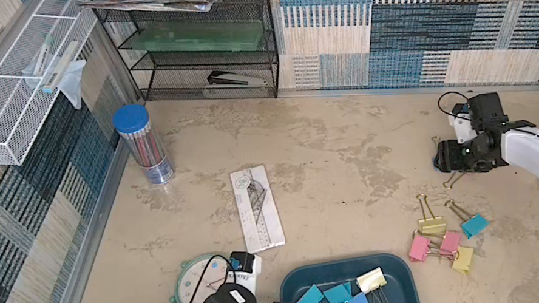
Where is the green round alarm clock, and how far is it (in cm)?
(196, 276), 89.1 cm
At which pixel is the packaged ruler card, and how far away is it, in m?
(263, 229), 0.972 m
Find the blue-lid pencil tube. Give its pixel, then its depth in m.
(133, 122), 0.915 m
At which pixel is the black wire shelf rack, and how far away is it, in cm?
(187, 31), 105.9 cm
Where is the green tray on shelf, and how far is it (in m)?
(234, 34), 1.079 m
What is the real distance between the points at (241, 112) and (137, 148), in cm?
31.1
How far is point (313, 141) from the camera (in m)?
1.133
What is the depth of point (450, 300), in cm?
88.8
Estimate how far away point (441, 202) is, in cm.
101.8
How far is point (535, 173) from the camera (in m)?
0.696
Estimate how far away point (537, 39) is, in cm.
115.8
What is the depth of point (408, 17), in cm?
110.1
